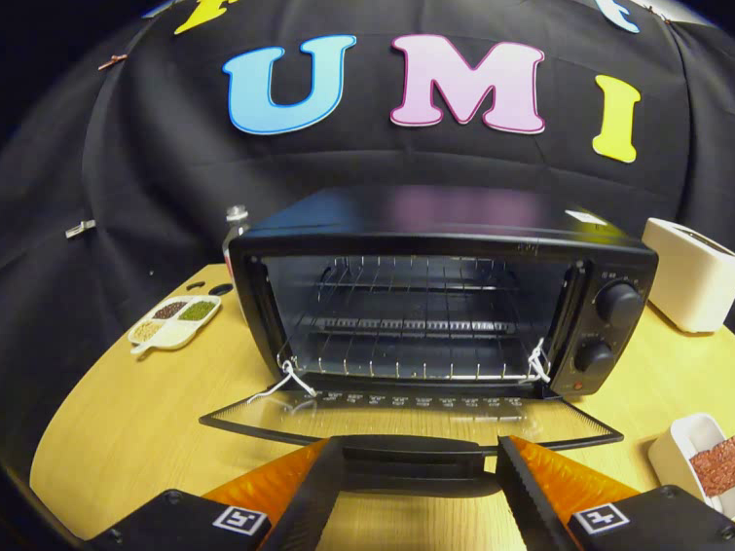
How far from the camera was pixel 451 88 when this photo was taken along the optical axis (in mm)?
584

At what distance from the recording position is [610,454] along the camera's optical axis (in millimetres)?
176

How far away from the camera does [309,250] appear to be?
0.709 ft

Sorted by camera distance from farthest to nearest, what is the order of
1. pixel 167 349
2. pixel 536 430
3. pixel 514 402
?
pixel 167 349, pixel 514 402, pixel 536 430

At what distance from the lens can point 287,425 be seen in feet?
0.88

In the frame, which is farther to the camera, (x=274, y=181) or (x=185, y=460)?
(x=274, y=181)

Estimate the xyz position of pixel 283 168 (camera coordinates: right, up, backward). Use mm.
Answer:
(-204, 291, -701)

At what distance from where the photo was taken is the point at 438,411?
0.26 metres

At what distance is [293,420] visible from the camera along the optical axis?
0.897ft

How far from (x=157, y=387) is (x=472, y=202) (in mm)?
455

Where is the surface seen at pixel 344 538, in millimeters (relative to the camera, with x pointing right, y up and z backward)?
(-29, -213, -152)

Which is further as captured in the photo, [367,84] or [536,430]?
[367,84]

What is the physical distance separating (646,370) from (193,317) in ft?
2.17

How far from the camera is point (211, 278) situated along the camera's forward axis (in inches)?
25.87

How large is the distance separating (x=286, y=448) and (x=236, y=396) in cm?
10.2

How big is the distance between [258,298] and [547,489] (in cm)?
23.9

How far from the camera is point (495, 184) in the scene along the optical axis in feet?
2.22

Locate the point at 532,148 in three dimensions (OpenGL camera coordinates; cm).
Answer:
(36.4, 36.0, -62.3)

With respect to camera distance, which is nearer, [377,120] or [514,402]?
[514,402]

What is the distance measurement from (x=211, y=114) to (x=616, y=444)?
1007 millimetres

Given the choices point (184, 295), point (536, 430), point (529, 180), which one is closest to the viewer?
point (536, 430)

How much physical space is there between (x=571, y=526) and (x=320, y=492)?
0.09 meters

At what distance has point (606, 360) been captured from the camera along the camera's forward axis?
0.664ft
